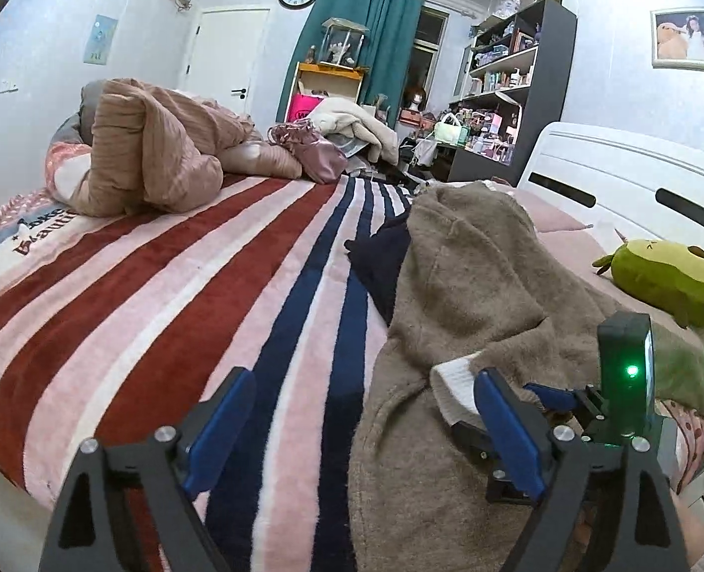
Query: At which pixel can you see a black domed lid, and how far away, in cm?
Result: I'd need a view that shows the black domed lid, and this one doesn't.
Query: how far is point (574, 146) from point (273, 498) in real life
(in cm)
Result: Approx. 158.9 cm
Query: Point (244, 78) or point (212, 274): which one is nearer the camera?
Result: Point (212, 274)
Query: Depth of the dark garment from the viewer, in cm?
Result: Approx. 42.5 cm
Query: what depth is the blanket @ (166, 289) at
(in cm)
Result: Approx. 32.7 cm
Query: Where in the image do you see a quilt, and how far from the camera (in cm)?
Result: (151, 148), 41.0 cm
